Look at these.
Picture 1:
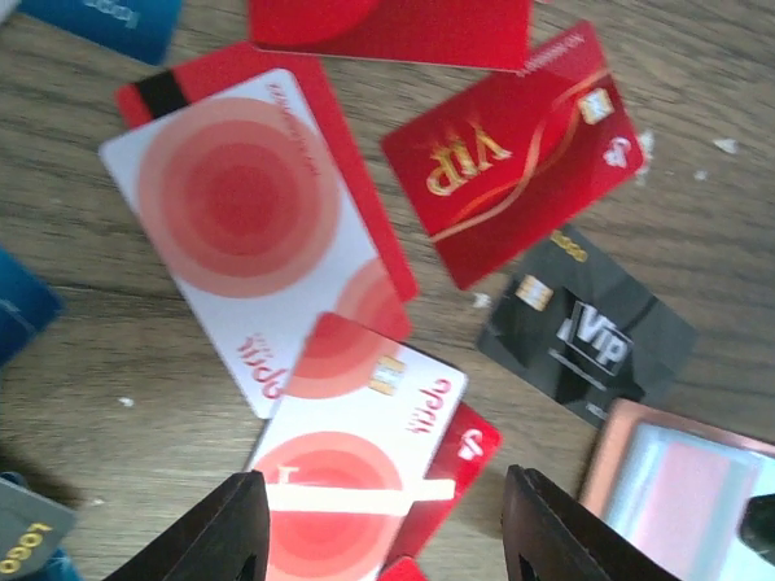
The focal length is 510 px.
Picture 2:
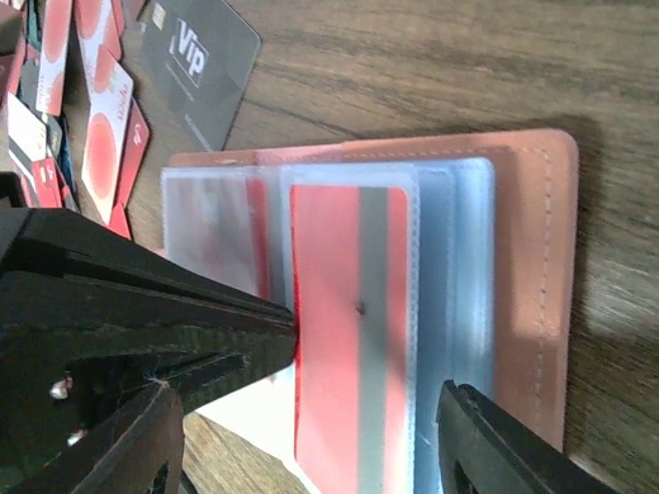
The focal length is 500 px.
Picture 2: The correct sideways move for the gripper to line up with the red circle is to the left.
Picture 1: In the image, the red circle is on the left.
